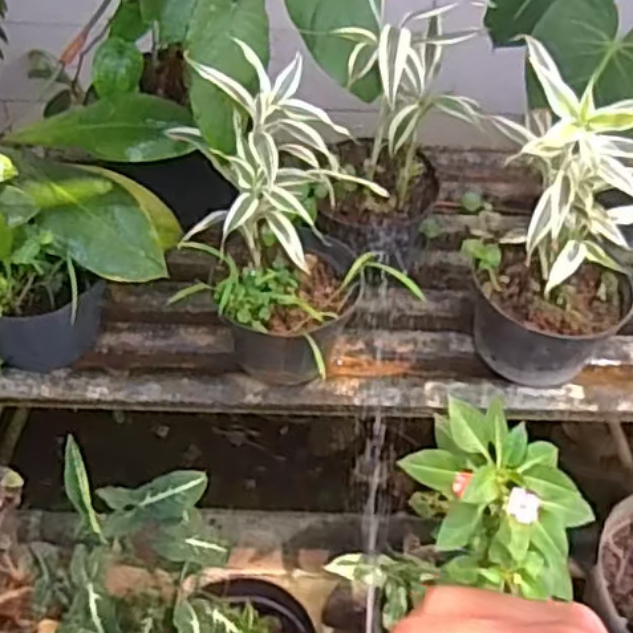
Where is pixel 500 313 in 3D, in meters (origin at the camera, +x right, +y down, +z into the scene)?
(0.208, -0.006, 0.907)

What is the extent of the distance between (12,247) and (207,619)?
17.56 inches

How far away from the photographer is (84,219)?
0.85 metres

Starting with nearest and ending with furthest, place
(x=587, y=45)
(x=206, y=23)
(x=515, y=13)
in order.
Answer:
(x=206, y=23)
(x=587, y=45)
(x=515, y=13)

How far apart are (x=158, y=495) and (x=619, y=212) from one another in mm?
590

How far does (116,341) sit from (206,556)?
0.30m

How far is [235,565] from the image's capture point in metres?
1.14

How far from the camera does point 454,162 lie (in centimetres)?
127.5

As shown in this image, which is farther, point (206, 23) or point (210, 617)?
point (210, 617)

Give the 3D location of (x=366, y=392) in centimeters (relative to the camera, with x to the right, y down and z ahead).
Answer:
(6.0, 8.9, 97.5)

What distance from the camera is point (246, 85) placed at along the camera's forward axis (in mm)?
774

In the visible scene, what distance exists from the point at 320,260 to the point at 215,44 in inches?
12.31

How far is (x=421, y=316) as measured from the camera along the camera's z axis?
1.04 m

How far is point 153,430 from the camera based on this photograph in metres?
1.89

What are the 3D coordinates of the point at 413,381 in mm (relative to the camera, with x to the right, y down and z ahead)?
(116, 76, 977)

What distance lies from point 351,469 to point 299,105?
124.4 centimetres

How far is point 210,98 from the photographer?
30.00 inches

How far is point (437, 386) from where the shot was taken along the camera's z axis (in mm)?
977

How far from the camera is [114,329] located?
1.03 m

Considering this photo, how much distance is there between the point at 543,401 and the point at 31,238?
631mm

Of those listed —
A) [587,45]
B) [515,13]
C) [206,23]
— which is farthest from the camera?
[515,13]

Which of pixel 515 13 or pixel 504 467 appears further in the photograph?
pixel 515 13

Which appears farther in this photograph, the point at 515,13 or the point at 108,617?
the point at 515,13
